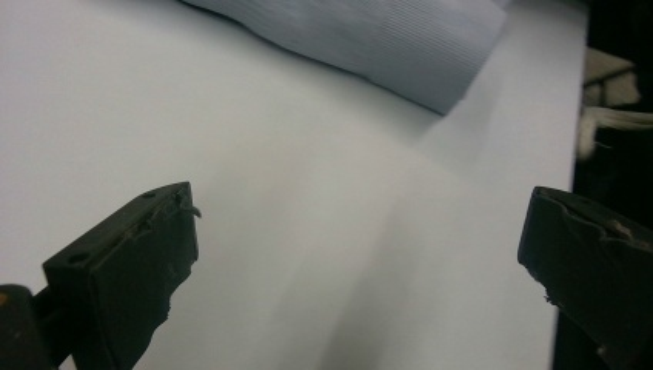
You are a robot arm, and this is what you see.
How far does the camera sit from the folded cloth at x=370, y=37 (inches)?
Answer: 7.4
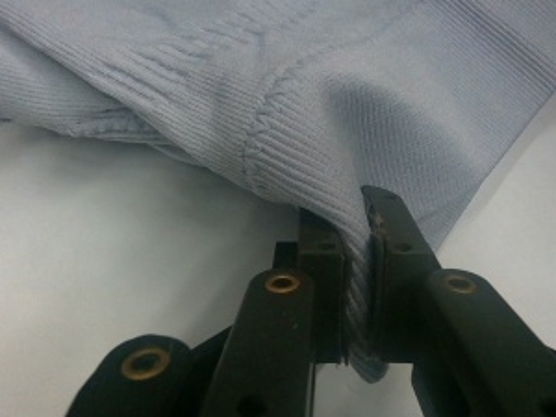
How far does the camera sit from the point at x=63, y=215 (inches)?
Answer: 5.2
